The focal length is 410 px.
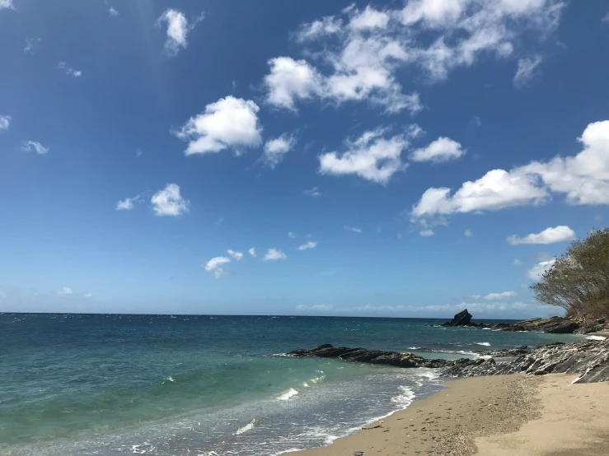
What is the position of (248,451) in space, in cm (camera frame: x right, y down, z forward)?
(-156, 622, 1149)

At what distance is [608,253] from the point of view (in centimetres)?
4969

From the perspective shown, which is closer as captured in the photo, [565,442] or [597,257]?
[565,442]

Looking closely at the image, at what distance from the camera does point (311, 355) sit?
38000 millimetres

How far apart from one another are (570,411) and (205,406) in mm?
13969

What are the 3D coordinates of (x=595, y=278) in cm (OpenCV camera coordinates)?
(4266, 743, 6059)

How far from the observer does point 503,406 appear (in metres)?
15.1

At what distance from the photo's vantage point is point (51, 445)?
12750 millimetres

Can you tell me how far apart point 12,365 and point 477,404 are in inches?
1254

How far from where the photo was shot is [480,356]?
3681 cm

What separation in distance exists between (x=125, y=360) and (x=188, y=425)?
2251 centimetres

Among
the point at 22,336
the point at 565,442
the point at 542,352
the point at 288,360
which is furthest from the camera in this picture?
the point at 22,336

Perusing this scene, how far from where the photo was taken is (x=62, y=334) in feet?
223

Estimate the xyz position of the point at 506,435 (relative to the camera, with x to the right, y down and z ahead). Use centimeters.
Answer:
(532, 548, 1088)

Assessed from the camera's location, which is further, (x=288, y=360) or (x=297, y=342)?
(x=297, y=342)

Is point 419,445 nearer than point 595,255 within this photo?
Yes

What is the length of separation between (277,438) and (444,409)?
663cm

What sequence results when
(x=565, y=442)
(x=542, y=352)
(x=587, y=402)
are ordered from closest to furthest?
(x=565, y=442), (x=587, y=402), (x=542, y=352)

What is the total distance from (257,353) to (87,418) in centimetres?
2652

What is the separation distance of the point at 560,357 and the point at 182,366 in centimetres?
2490

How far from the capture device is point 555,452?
9.18 metres

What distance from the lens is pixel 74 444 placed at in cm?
1288

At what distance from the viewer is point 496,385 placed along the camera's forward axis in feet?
67.8
